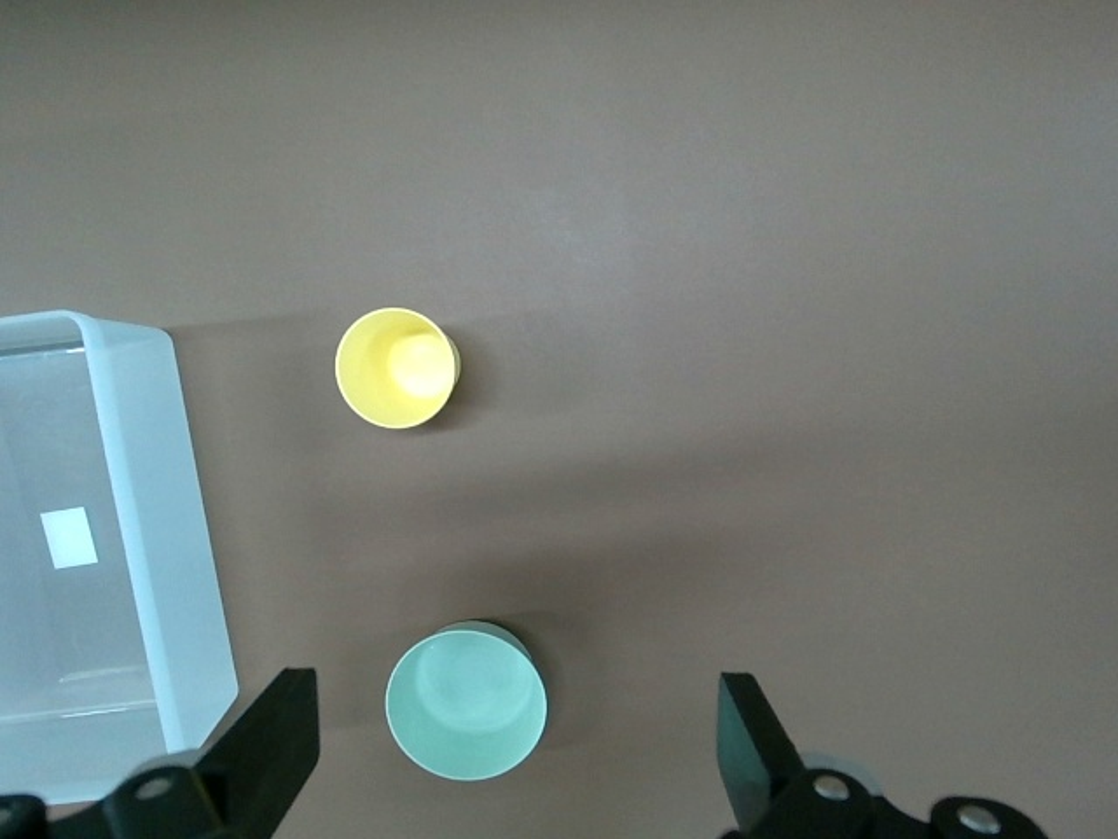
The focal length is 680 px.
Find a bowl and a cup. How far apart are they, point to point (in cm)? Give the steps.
Bowl: at (463, 705), depth ~ 54.9 cm
Cup: at (395, 367), depth ~ 50.7 cm
Difference across the image ~ 27.4 cm
Depth difference = 54.9 - 50.7 = 4.2 cm
Total distance = sqrt(difference across the image**2 + depth difference**2) = sqrt(27.4**2 + 4.2**2) = 27.7 cm
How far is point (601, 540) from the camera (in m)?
0.53
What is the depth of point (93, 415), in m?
0.52
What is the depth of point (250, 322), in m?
0.51
